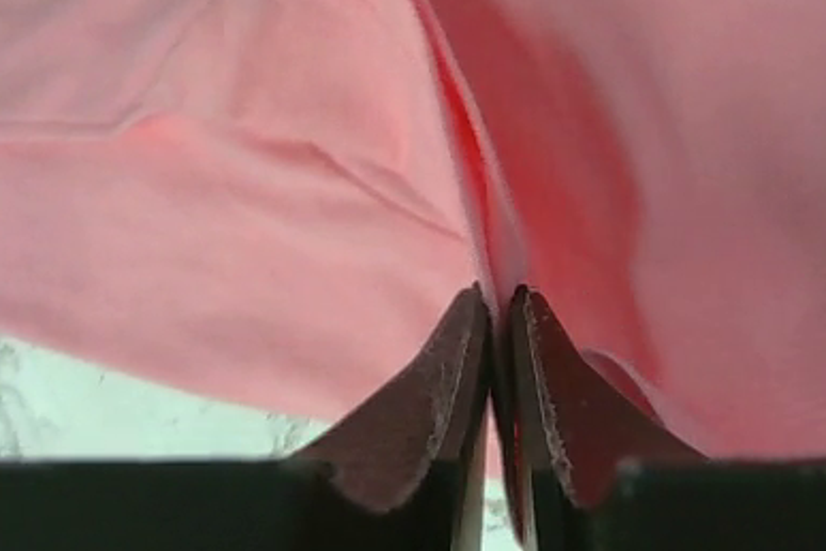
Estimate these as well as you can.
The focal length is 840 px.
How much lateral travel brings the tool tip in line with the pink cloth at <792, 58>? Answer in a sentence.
Lining my fingers up with the pink cloth at <792, 58> takes a sideways move of 53 mm right.

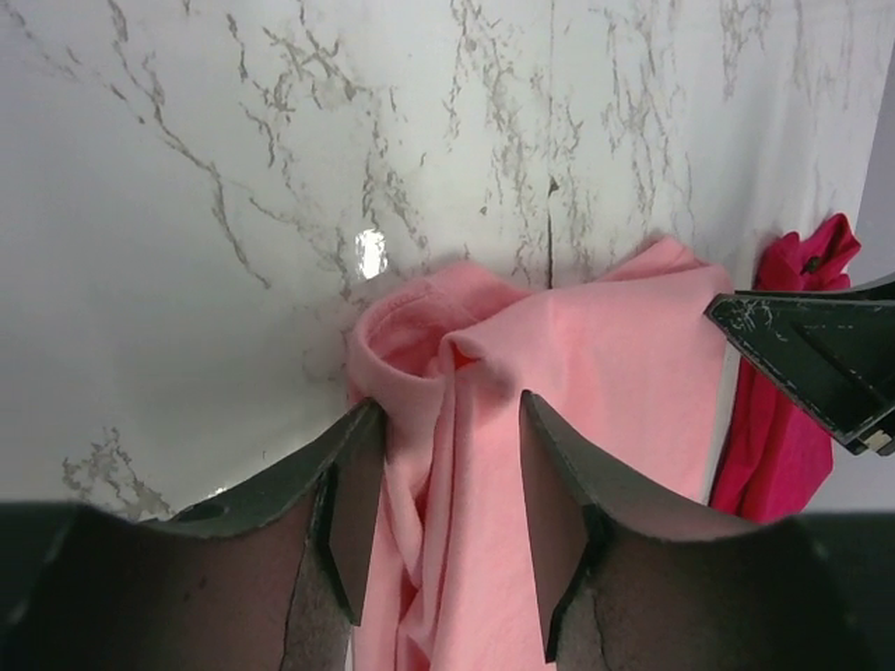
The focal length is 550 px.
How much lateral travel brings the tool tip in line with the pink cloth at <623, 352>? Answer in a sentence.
Lining my fingers up with the pink cloth at <623, 352> takes a sideways move of 68 mm right.

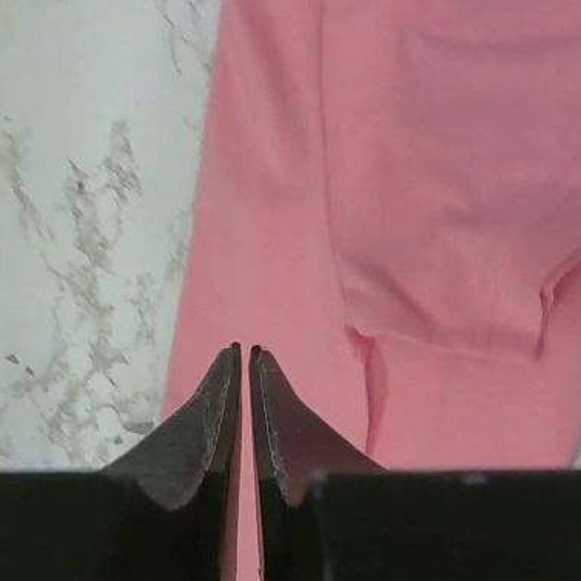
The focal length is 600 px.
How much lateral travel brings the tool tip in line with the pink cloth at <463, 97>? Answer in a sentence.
Lining my fingers up with the pink cloth at <463, 97> takes a sideways move of 92 mm right.

